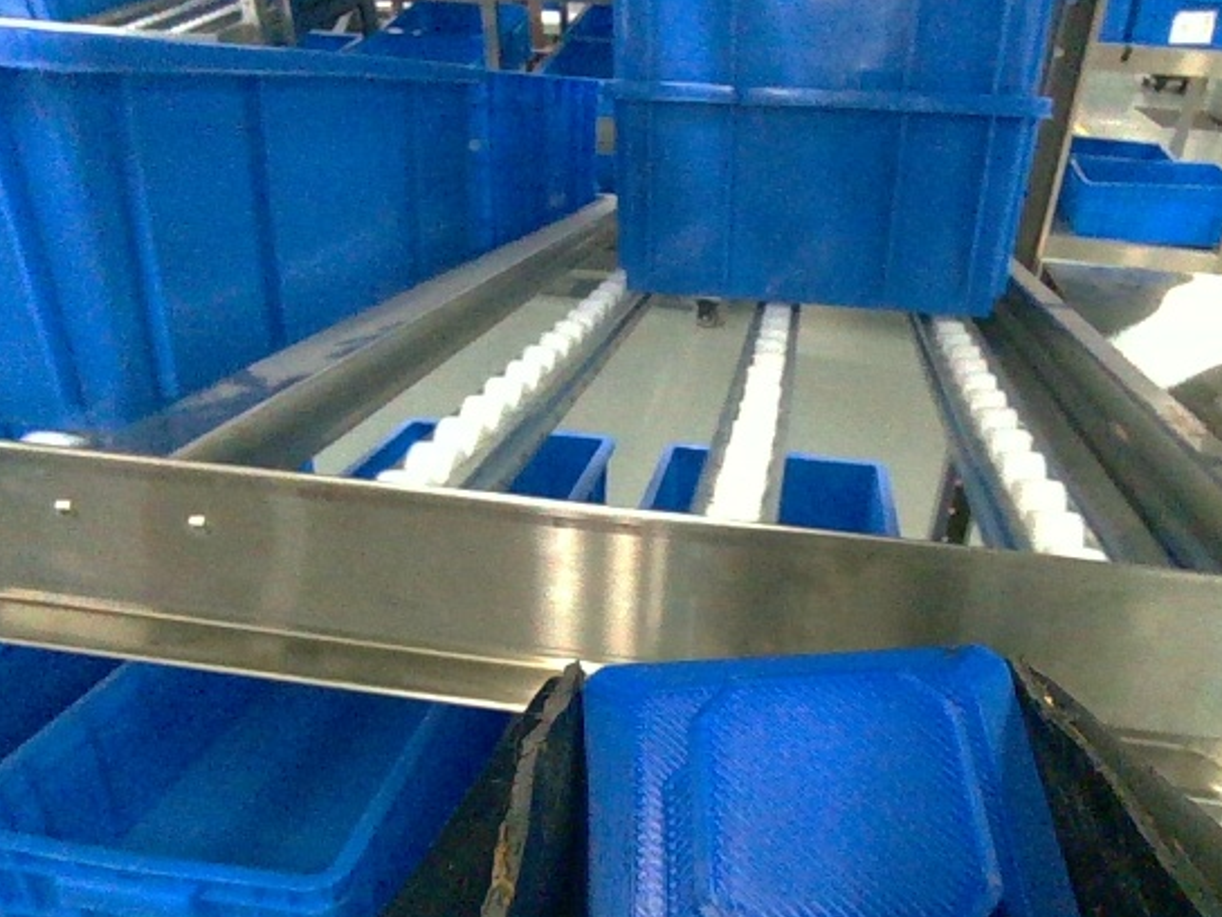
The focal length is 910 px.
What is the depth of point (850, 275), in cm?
75.3
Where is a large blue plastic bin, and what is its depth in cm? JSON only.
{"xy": [818, 124], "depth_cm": 70.2}
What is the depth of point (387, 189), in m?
0.638
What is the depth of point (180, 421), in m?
0.398
